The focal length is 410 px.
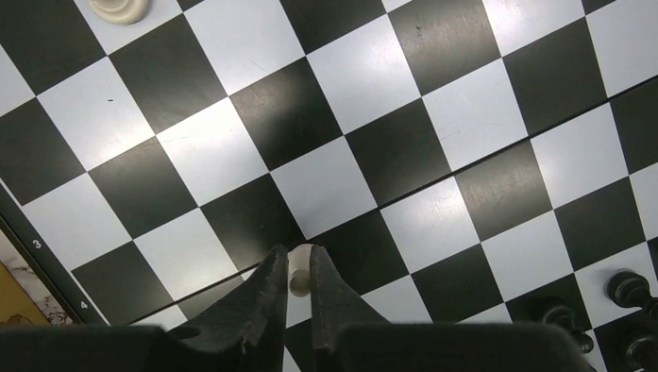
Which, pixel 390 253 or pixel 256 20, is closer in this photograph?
pixel 256 20

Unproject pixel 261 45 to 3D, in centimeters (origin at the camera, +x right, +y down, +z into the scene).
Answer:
(-2.4, -4.9, 14.6)

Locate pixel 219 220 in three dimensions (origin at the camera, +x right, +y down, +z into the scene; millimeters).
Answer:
(-44, 14, 162)

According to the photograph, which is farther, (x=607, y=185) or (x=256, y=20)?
(x=607, y=185)

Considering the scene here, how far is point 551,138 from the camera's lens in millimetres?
159

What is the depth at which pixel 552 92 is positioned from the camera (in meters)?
0.15

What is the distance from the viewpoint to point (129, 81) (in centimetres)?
14.7

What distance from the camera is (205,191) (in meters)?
0.16

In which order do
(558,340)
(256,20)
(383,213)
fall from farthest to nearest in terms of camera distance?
(383,213) > (256,20) > (558,340)

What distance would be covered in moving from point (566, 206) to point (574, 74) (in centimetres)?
5.1

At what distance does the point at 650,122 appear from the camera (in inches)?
6.27

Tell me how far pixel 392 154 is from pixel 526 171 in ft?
0.18

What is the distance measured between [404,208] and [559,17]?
8.7 cm

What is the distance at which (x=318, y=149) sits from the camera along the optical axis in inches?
6.15

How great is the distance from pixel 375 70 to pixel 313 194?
0.170 feet

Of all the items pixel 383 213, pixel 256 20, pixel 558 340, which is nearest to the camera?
pixel 558 340

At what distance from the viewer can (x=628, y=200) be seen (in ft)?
0.55

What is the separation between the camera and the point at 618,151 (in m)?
0.16

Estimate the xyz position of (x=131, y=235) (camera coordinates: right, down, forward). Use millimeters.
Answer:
(-80, 20, 163)

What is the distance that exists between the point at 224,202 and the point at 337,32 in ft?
0.25

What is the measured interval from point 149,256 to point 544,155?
163 millimetres

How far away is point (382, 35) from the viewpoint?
147mm
